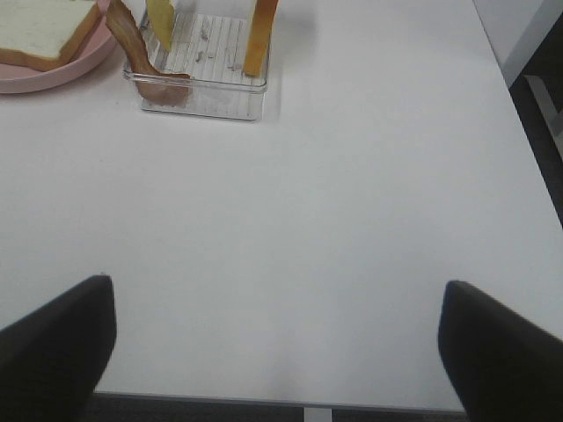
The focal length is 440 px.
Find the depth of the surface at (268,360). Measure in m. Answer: approx. 0.318 metres
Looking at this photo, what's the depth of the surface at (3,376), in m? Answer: approx. 0.072 metres
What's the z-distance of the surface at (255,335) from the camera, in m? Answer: approx. 0.327 metres
